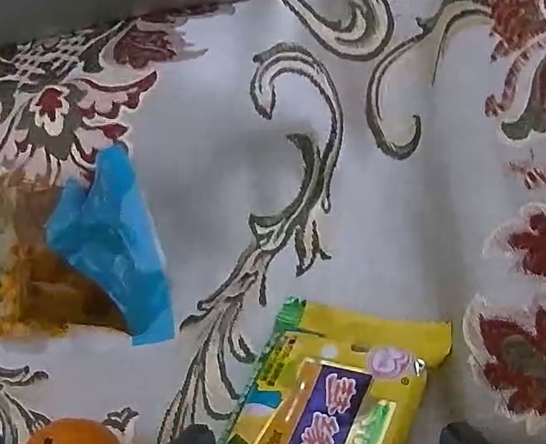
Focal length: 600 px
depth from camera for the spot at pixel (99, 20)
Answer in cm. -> ~24.0 cm
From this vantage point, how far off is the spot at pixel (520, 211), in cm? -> ~15.9 cm
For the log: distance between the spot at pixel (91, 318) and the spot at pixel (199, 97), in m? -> ~0.087 m
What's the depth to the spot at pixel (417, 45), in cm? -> ~22.0 cm
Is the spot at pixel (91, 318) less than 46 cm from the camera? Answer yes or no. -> yes
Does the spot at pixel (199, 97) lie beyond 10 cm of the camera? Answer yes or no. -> yes
